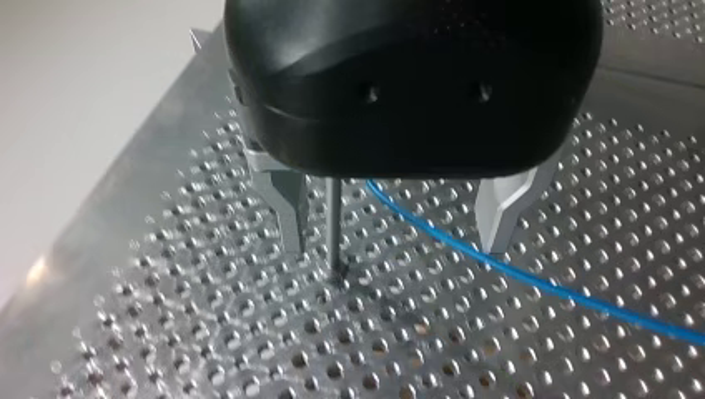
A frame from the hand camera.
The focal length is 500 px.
In this photo, does the point at [55, 226] lie less than 160 mm from the point the shot was taken from? (Y/N)
=> N.
Distance from camera to the point at [639, 349]: does it exceed 100 mm? (Y/N)
=> Y.
I'd like the distance from the camera to the point at [473, 270].
=> It's about 314 mm away.
Which is more close to camera, the point at [2, 288] or the point at [182, 107]?
=> Looks like the point at [2, 288].
Can you tell if the point at [73, 180] is more than 300 mm away from the camera? (Y/N)
=> Y.
i need the depth for the point at [582, 223]
=> 339 mm from the camera.
